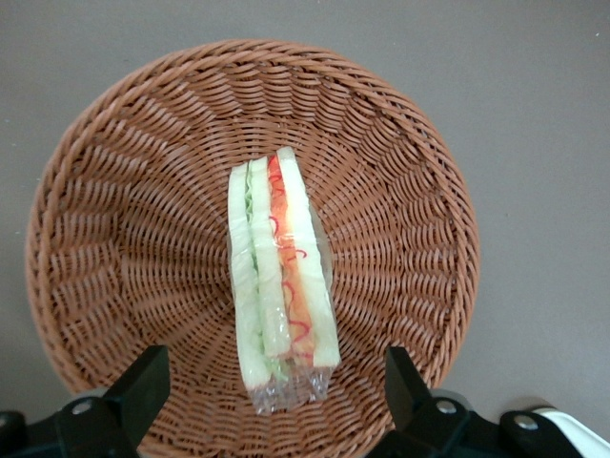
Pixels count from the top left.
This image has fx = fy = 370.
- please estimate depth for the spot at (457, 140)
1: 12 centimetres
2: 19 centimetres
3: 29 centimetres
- 3
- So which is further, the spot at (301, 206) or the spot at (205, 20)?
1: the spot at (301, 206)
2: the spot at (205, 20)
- 2
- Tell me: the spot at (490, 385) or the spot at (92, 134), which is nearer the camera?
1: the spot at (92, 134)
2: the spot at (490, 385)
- 1
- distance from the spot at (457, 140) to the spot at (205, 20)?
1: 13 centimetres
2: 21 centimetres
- 2
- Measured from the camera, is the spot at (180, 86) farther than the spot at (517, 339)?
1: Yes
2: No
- 2
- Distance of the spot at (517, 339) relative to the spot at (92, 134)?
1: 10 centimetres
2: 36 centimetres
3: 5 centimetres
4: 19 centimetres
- 2
